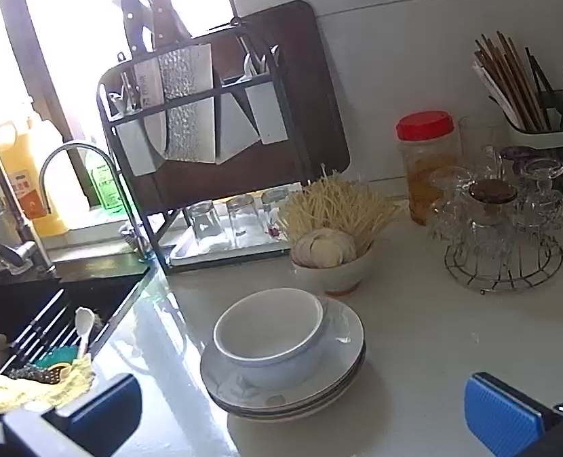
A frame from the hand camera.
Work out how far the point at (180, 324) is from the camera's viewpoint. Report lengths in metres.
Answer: Roughly 0.718 metres.
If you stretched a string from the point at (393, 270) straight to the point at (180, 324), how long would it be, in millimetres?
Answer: Roughly 319 millimetres.
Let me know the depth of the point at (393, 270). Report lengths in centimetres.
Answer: Roughly 69.7 centimetres.
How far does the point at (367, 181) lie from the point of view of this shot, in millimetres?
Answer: Roughly 884 millimetres.
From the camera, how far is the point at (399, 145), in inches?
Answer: Roughly 30.3 inches.
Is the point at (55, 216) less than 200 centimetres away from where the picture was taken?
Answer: Yes.
